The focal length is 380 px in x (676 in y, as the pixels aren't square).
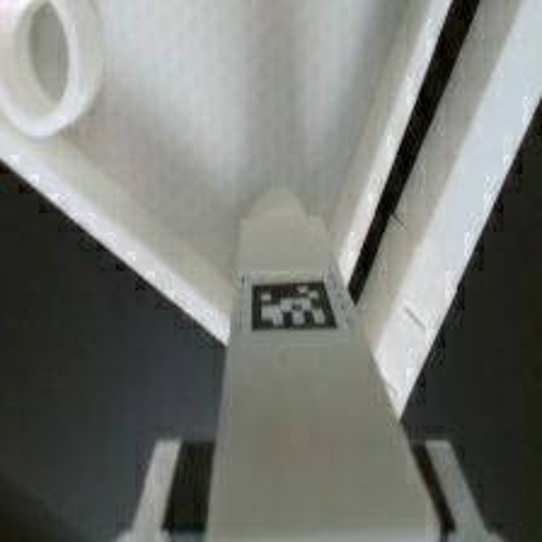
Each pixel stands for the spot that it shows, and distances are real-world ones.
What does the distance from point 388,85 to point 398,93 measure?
0.014 metres

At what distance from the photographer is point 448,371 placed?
203 mm

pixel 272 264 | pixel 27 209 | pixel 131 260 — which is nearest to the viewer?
pixel 272 264

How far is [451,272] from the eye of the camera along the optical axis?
161 mm

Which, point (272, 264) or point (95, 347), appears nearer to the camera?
point (272, 264)

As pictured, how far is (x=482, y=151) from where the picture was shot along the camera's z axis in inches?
6.03

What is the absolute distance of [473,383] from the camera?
8.08 inches

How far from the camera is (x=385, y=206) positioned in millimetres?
183

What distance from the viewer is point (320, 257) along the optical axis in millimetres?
112

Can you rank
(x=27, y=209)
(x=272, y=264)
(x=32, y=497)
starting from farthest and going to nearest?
(x=32, y=497)
(x=27, y=209)
(x=272, y=264)

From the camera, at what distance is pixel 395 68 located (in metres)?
0.156

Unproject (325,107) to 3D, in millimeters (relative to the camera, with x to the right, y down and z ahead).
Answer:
(23, -40, 171)

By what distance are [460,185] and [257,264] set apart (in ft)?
0.310

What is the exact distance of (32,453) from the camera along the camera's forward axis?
7.56 inches

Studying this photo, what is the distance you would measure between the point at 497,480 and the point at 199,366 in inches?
6.75

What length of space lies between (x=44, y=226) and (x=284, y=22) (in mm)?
118

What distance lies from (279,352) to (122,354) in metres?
0.130

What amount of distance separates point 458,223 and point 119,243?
13.5 cm

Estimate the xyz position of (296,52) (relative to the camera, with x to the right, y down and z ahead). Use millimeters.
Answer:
(9, -52, 166)

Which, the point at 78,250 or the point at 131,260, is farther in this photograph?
the point at 78,250

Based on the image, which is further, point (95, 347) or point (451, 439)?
point (451, 439)

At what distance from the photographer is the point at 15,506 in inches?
7.74

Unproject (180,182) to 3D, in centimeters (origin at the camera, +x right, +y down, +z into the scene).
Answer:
(-4.2, -2.1, 17.1)
